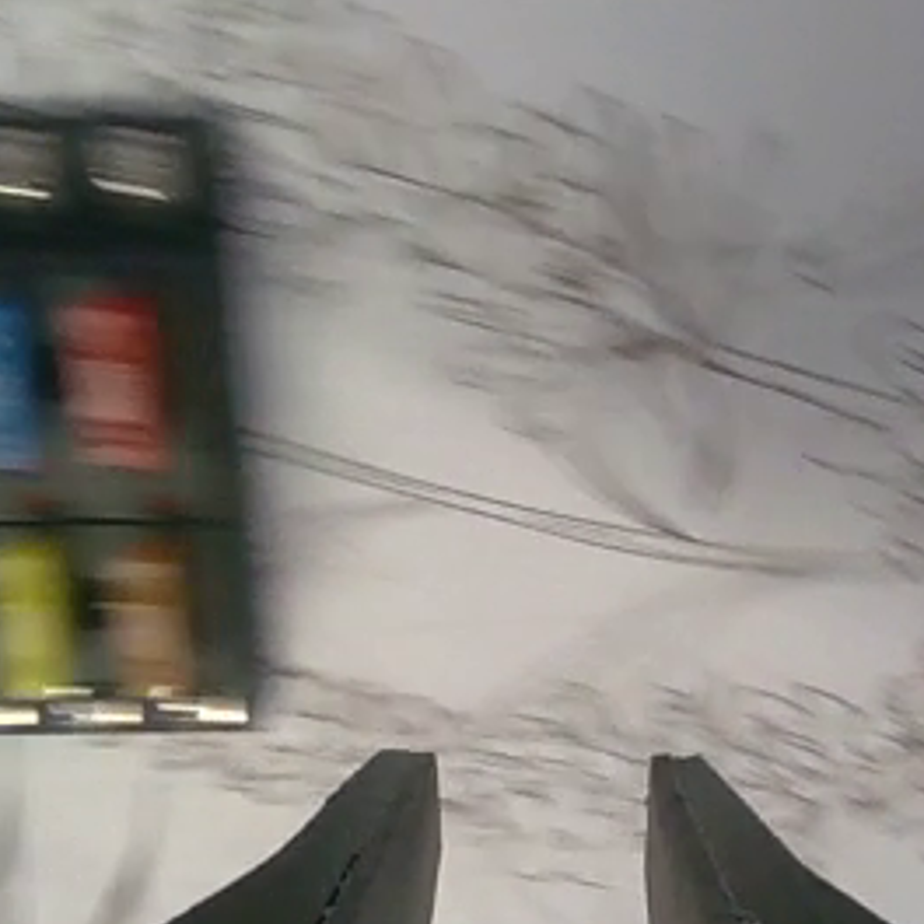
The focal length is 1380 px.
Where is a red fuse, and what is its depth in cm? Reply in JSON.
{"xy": [110, 330], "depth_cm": 15.7}
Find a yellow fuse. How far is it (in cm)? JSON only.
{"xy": [26, 575], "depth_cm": 16.6}
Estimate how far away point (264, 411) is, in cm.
18.8
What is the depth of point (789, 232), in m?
0.182
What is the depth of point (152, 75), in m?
0.171
